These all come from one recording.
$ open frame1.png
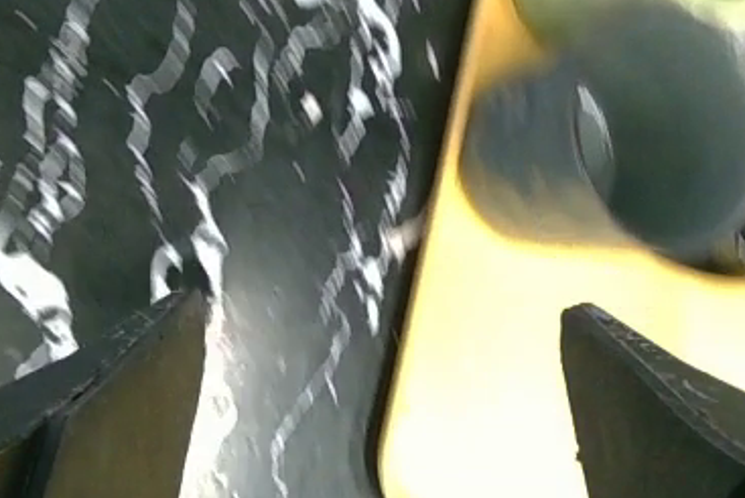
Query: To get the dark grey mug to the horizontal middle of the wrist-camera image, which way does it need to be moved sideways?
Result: left
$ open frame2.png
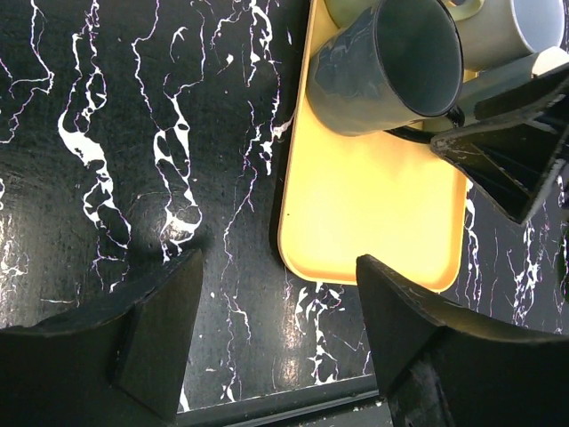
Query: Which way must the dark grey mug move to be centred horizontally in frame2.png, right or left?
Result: left
